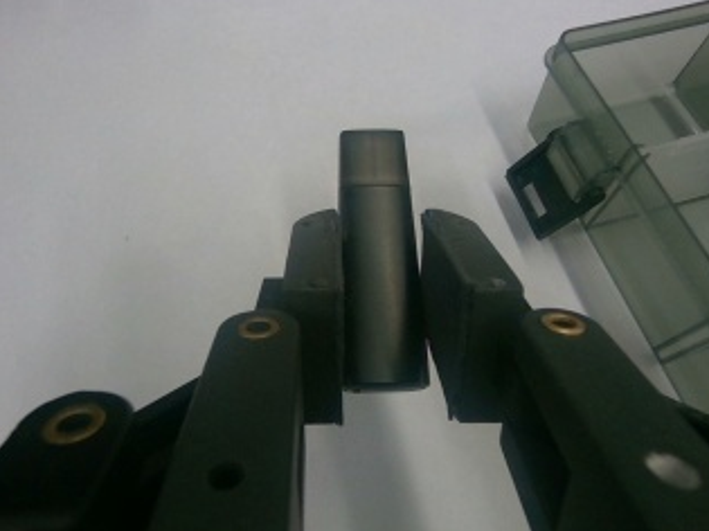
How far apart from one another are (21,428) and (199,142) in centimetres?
14.9

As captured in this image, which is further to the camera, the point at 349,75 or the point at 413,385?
the point at 349,75

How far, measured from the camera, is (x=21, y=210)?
17.7cm

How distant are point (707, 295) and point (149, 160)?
7.23 inches

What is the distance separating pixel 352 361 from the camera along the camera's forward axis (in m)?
0.099

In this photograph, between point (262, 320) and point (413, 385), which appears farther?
point (413, 385)

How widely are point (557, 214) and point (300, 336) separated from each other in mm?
112

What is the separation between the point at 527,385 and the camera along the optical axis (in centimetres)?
7.2

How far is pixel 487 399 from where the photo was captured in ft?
0.278

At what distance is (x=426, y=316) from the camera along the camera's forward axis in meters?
0.101

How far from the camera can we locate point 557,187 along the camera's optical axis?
0.512ft

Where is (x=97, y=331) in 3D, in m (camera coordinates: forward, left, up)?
(0.157, 0.083, -0.022)

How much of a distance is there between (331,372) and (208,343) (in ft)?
0.270

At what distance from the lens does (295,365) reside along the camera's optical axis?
0.067 m

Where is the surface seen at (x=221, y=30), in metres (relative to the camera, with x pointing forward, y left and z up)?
(0.216, 0.059, 0.105)

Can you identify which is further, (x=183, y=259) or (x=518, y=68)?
(x=518, y=68)

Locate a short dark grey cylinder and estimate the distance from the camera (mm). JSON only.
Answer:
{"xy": [374, 205], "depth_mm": 118}

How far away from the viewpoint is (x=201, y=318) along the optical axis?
0.158 m

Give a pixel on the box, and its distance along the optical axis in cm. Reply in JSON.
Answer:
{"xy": [703, 163], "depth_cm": 15.1}
